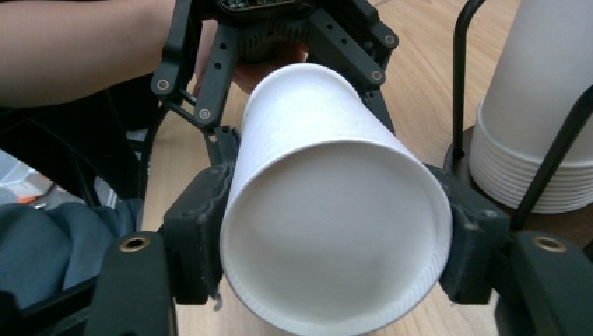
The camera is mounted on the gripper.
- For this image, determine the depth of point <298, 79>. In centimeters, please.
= 11
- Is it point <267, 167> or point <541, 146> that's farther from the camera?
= point <541, 146>
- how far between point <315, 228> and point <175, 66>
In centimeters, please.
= 11
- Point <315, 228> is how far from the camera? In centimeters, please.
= 7
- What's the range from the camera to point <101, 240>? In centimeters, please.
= 28
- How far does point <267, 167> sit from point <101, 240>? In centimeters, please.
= 29
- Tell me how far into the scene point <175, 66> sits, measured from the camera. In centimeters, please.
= 14
